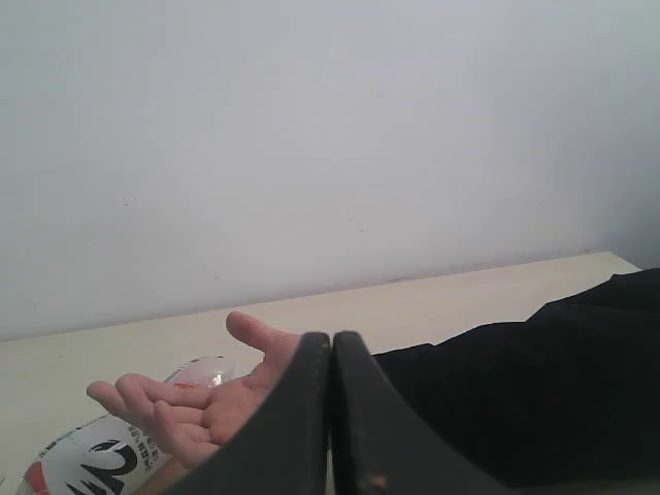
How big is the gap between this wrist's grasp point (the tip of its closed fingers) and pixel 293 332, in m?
0.514

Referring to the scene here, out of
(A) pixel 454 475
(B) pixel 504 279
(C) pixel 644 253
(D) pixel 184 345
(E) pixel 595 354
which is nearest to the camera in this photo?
(A) pixel 454 475

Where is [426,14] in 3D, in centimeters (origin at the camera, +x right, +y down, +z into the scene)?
(11.7, -25.4, 61.0)

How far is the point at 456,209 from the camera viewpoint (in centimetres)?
70.7

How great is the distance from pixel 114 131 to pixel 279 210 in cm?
22.6

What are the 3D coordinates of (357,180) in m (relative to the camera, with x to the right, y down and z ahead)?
(0.039, -0.063, 0.679)

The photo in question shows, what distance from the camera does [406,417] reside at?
81mm

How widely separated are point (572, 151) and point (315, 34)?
1.235ft

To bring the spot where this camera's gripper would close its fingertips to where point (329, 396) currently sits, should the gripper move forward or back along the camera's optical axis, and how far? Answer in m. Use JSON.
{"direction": "back", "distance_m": 0.020}

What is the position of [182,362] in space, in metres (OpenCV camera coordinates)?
(-0.170, 0.156, 0.594)

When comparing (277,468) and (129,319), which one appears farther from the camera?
(129,319)

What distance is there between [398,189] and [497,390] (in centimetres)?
43.5

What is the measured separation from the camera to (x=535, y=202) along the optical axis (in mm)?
713

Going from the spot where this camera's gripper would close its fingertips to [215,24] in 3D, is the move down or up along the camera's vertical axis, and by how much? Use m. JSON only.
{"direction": "up", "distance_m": 0.271}

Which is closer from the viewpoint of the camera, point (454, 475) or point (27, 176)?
point (454, 475)

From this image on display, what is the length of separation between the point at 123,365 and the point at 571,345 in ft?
1.677

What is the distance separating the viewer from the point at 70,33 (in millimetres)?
587

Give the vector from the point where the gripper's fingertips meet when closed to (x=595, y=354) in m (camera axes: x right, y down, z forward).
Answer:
(0.133, 0.030, 0.138)

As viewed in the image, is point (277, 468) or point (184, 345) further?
point (184, 345)

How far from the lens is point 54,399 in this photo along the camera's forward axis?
557 mm

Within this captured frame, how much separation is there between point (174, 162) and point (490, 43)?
0.420 m

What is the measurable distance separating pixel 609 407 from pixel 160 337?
0.543 m

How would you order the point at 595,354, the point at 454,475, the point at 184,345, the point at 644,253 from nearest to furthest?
the point at 454,475 → the point at 595,354 → the point at 184,345 → the point at 644,253

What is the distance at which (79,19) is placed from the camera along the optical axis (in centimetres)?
58.2

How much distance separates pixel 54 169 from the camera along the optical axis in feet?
2.109

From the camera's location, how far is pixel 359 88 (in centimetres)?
63.5

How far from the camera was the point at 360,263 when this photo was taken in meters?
0.724
